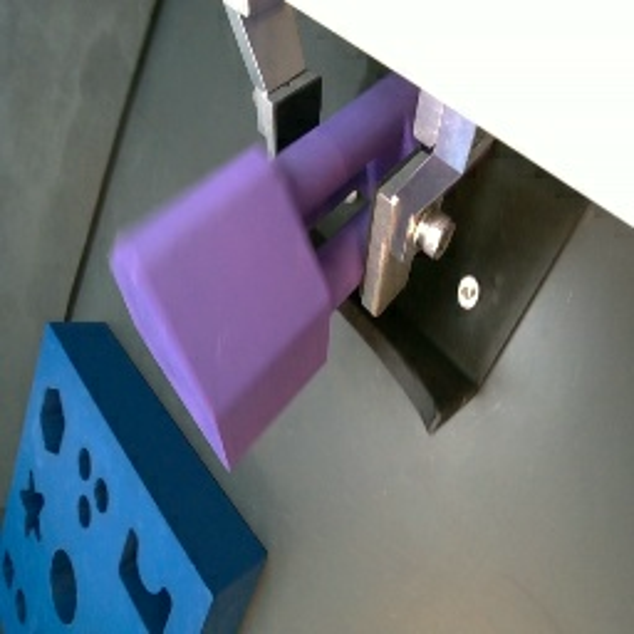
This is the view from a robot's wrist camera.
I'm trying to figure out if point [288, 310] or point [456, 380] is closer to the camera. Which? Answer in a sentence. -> Point [288, 310] is the nearer one.
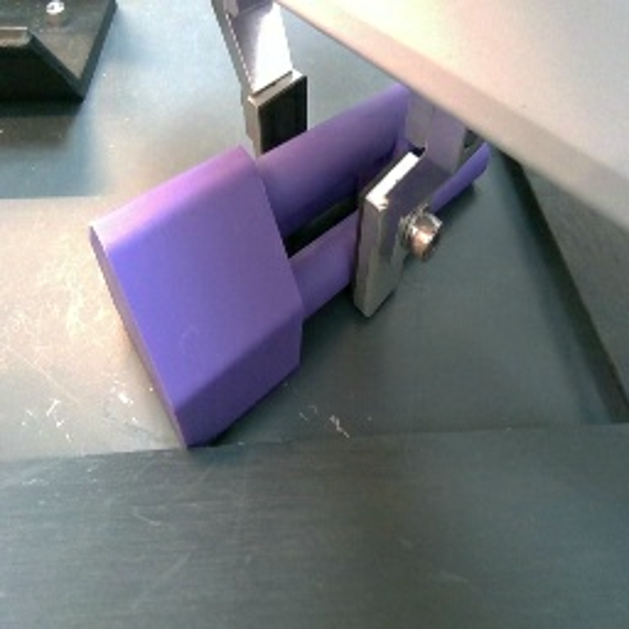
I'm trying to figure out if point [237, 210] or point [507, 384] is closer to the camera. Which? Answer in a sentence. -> Point [237, 210] is the nearer one.
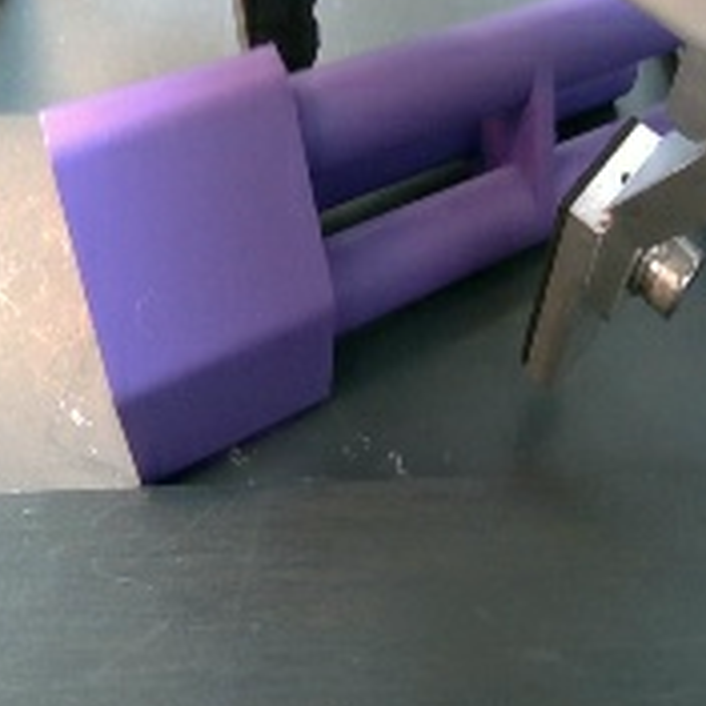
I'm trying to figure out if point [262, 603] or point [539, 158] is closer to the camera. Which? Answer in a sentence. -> Point [262, 603] is the nearer one.
